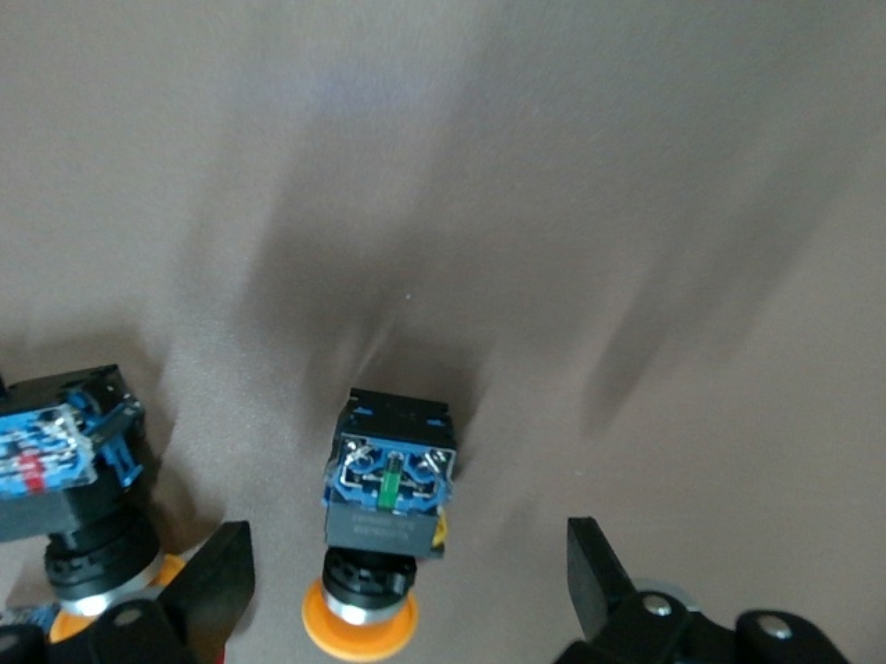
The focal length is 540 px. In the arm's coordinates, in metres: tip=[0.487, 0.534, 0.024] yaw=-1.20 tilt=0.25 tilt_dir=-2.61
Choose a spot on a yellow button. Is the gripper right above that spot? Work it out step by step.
Yellow button: pixel (389, 519)
Spot straight below the gripper: (411, 529)
Offset right in the image ≈ -0.007 m
Offset up in the image ≈ 0.008 m
Image right, in the arm's axes = (cos(yaw), sin(yaw)) = (cos(-1.20), sin(-1.20)) = (0.362, -0.932)
Image up, in the arm's axes = (-sin(yaw), cos(yaw)) = (0.932, 0.362)
Move = offset right × image right + offset up × image up = -0.007 × (0.362, -0.932) + 0.008 × (0.932, 0.362) = (0.005, 0.009) m
Target = tip + move = (0.487, 0.534) + (0.005, 0.009) = (0.492, 0.543) m
Length of the move = √(0.005² + 0.009²) = 0.010 m
Lined up (within 0.02 m)? 0.010 < 0.02, so yes
